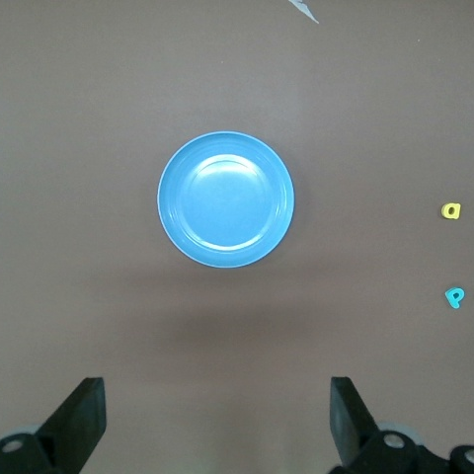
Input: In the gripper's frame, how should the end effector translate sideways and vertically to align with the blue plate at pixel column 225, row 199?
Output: left: 0.6 inches, up: 3.5 inches
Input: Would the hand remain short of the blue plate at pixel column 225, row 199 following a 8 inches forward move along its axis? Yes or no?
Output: yes
